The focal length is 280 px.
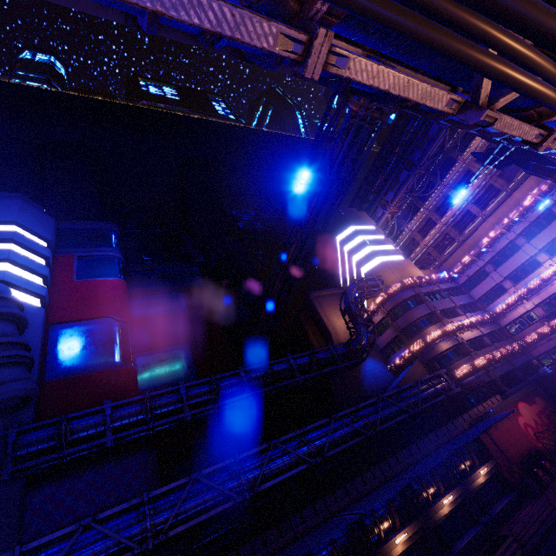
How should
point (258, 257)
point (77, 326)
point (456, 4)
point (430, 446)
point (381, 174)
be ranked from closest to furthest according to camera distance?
1. point (456, 4)
2. point (430, 446)
3. point (77, 326)
4. point (381, 174)
5. point (258, 257)

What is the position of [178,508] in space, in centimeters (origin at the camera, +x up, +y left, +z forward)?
(-1202, 518, 1448)

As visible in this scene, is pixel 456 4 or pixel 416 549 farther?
pixel 416 549

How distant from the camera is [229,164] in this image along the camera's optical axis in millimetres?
67875

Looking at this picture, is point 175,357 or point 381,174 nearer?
point 175,357

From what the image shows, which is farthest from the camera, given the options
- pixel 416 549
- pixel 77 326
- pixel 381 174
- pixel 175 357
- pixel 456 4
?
pixel 381 174

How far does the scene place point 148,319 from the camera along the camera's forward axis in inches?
1410

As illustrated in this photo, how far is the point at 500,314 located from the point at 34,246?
56.1m

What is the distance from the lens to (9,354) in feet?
51.1

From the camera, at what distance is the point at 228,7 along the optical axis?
202 centimetres

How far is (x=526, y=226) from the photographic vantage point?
34969 millimetres

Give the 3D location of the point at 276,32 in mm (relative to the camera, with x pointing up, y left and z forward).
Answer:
(1981, 11, 2244)

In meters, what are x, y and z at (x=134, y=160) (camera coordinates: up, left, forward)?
(24.90, 30.42, 58.81)

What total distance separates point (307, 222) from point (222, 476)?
765 inches

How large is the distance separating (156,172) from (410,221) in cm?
5473

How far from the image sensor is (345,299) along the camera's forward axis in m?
36.1

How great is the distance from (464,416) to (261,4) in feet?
108

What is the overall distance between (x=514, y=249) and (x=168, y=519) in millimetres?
46084

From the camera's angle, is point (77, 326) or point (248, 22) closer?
point (248, 22)

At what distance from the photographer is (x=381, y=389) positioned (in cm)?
3603

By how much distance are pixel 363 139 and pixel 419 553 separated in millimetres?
27897

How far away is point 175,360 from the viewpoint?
33375 millimetres

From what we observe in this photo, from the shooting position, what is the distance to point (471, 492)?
2111 centimetres
